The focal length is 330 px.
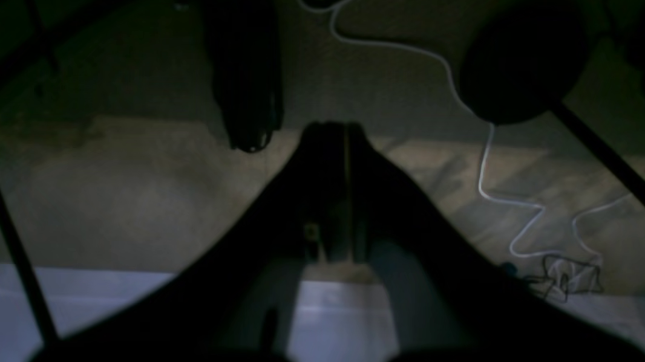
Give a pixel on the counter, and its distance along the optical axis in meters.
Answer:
(89, 292), 1.021 meters

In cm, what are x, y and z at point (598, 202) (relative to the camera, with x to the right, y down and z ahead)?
(73.8, 5.9, 83.3)

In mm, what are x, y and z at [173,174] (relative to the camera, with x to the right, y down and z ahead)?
(-336, -14, 780)

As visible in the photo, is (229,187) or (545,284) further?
(545,284)

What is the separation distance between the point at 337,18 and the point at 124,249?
2.819 feet

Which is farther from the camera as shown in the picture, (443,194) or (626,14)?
(443,194)

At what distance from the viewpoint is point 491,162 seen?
29.40 inches

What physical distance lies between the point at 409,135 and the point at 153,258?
807 mm

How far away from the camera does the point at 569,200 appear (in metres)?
0.830

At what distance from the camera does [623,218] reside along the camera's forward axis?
0.874 metres

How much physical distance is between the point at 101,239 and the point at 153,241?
134mm

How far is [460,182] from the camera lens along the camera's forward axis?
790 mm

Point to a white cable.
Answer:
(483,166)

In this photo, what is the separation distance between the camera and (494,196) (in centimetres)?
81.9

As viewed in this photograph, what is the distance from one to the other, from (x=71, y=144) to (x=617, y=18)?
3.510 ft

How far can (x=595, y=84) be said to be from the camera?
60.7 centimetres

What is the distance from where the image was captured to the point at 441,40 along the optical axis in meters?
0.559

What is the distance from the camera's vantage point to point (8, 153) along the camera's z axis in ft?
2.447
